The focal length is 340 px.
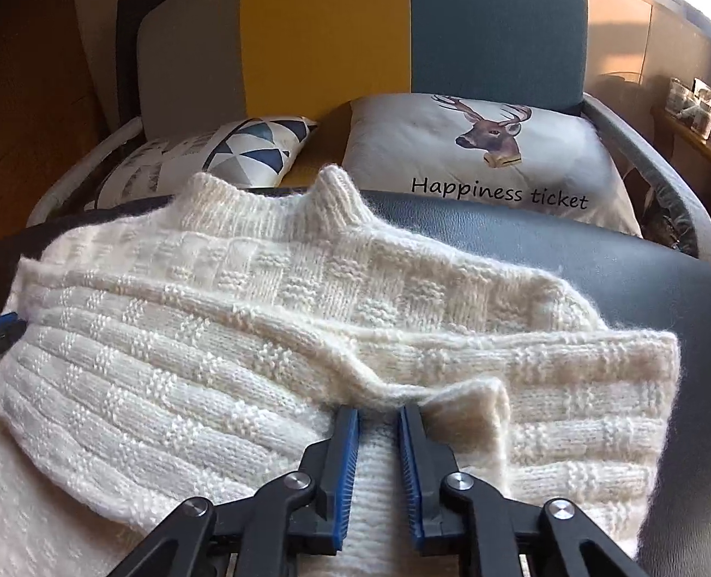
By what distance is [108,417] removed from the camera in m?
0.118

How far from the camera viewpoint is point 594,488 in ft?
0.264

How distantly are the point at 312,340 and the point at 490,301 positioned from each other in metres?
0.078

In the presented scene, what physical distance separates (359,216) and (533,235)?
121mm

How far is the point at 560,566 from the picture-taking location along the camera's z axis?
0.131 ft

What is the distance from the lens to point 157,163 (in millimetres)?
563

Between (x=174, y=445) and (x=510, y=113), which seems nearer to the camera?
(x=174, y=445)

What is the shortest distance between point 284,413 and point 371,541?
2.31 inches

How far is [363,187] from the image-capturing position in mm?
490

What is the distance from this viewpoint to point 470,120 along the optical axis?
0.474 metres

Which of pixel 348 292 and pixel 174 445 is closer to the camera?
pixel 174 445

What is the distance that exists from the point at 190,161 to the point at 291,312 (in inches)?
21.26

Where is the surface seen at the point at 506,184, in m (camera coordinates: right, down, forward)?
(0.220, -0.161, 0.447)

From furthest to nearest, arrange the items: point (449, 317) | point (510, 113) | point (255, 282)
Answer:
point (510, 113), point (255, 282), point (449, 317)

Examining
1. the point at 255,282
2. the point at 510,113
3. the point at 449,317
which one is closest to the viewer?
the point at 449,317

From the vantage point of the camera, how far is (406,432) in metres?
0.098

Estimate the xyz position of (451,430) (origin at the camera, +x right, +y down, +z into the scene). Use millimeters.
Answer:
(32, 47, 103)

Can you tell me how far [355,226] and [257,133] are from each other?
0.521 metres

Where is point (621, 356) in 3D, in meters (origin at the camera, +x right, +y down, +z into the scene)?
(0.108, 0.025, 0.103)

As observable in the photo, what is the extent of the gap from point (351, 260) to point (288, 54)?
0.683 meters

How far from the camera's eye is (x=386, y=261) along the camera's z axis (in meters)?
0.157

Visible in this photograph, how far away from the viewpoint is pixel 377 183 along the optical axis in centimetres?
48.6

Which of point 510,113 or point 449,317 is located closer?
point 449,317
